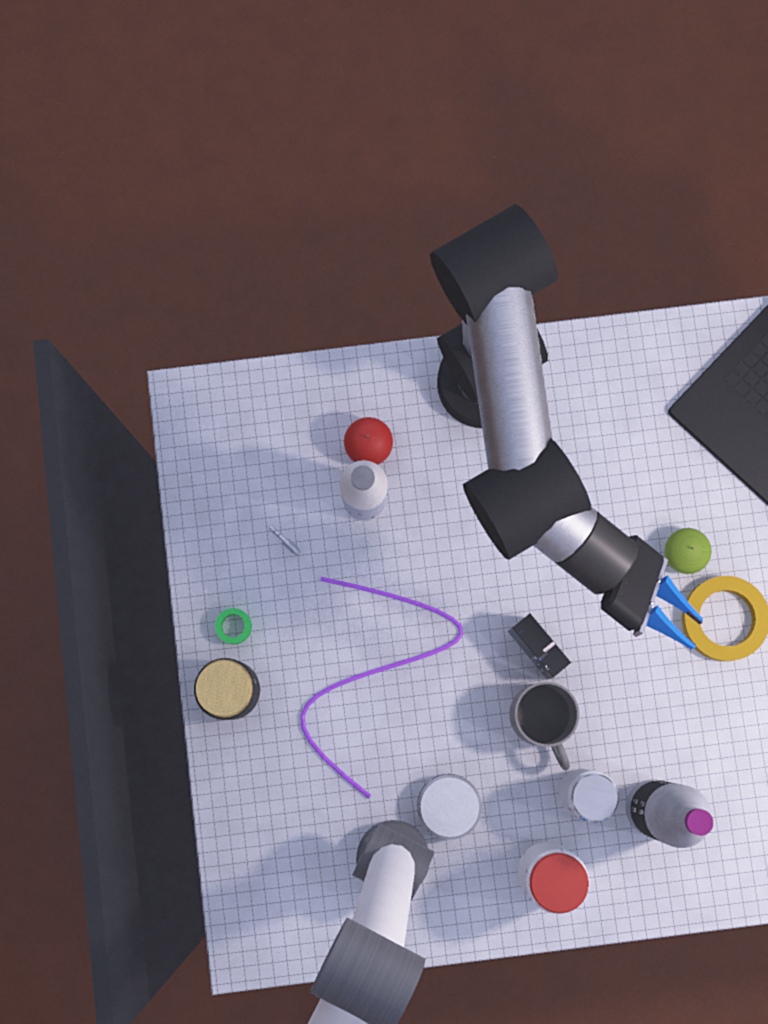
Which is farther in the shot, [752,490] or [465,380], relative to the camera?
[752,490]

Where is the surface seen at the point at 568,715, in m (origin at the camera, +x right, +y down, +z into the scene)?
(0.249, 0.275, 2.015)

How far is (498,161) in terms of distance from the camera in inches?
117.22

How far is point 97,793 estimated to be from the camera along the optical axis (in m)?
1.86

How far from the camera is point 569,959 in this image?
9.051 ft

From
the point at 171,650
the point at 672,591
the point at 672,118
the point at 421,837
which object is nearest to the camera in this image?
the point at 672,591

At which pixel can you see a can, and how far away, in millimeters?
(449, 806), 1968 millimeters

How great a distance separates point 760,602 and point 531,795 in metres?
0.40

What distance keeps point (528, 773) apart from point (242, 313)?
1.28 meters

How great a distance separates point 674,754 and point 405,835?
38.0 cm

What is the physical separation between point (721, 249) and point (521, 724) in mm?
1327

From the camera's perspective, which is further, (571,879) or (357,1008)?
(571,879)

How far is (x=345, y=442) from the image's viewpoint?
79.82 inches

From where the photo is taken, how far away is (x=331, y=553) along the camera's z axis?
2.05 m

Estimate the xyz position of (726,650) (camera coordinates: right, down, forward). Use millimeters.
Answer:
(461, 186, 2007)

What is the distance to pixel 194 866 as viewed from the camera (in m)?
2.64

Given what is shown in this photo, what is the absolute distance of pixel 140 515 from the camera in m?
2.52

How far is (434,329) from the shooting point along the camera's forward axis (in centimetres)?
292.9
